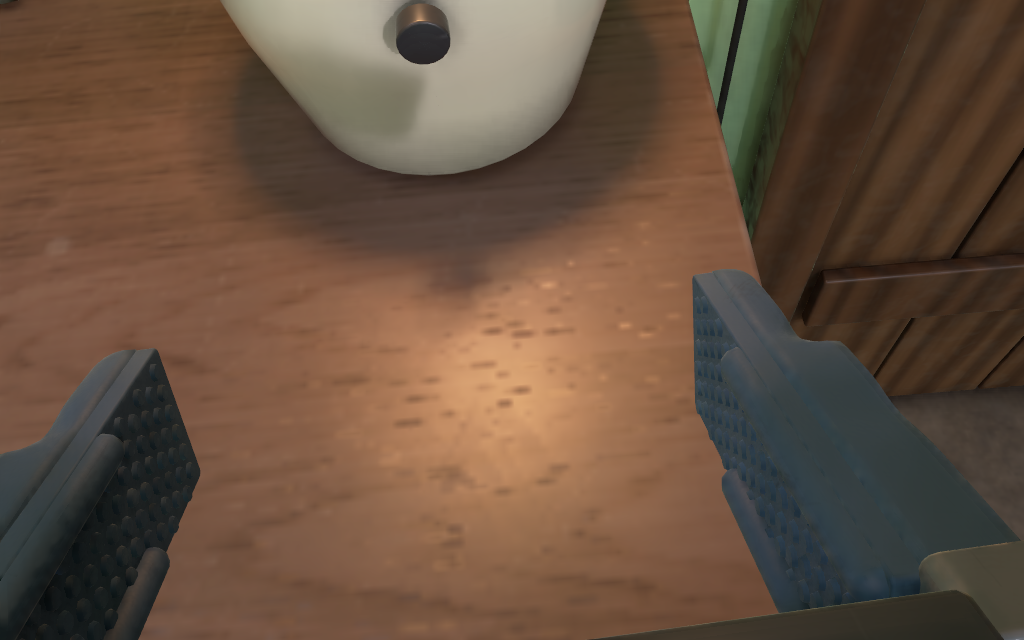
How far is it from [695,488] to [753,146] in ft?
1.707

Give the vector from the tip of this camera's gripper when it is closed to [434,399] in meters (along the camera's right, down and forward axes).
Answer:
(-0.013, 0.017, 0.133)

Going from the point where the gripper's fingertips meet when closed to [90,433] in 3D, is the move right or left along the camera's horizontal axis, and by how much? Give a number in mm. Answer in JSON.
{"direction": "left", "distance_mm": 48}

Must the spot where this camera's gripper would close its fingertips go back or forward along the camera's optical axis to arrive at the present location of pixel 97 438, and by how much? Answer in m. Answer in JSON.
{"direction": "back", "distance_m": 0.032}

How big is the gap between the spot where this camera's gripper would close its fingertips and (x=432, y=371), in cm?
14.0

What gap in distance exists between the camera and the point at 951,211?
0.777m

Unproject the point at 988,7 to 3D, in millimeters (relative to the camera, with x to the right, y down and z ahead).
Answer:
(332, -218, 578)

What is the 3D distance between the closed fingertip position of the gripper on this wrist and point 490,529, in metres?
0.122

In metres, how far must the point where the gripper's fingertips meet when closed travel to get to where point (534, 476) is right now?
0.125

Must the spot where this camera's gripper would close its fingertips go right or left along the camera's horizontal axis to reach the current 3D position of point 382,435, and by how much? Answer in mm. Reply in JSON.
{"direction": "left", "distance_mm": 30}

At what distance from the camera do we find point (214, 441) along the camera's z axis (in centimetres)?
28.3

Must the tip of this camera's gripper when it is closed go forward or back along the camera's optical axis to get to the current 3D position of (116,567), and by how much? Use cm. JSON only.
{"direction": "back", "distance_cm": 3.1}

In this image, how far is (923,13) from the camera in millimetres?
579

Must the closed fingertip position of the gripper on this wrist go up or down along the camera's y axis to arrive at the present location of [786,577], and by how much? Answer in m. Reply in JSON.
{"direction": "down", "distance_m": 0.024}

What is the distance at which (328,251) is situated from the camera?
32.2 cm

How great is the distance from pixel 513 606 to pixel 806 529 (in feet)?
0.530

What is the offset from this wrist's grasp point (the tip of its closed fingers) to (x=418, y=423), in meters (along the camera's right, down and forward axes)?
(-0.018, 0.025, 0.129)

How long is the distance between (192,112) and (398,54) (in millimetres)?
152

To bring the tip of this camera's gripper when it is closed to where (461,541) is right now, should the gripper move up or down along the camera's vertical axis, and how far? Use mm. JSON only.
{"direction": "down", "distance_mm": 59}

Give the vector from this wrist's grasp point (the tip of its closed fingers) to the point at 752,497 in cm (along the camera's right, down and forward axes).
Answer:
(5.0, 1.6, -2.7)
